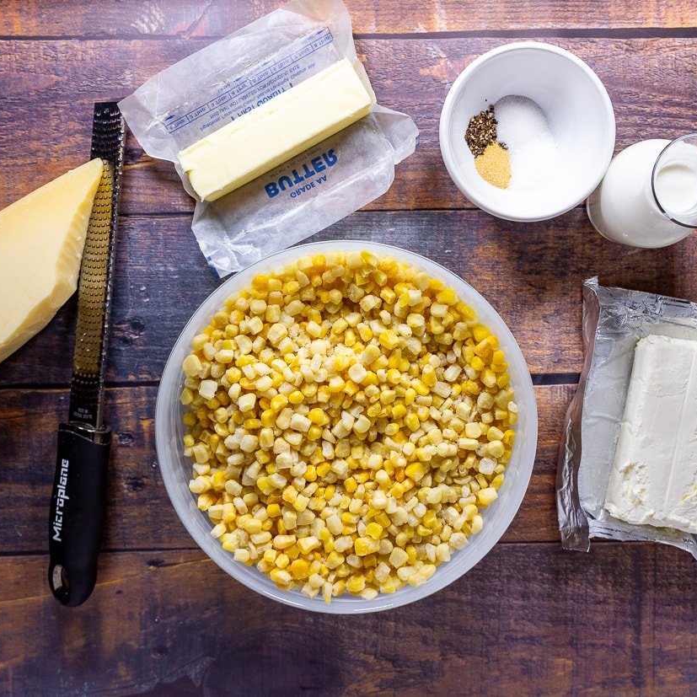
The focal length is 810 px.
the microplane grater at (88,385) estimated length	30.8 centimeters
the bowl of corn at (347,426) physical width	22.5 centimeters
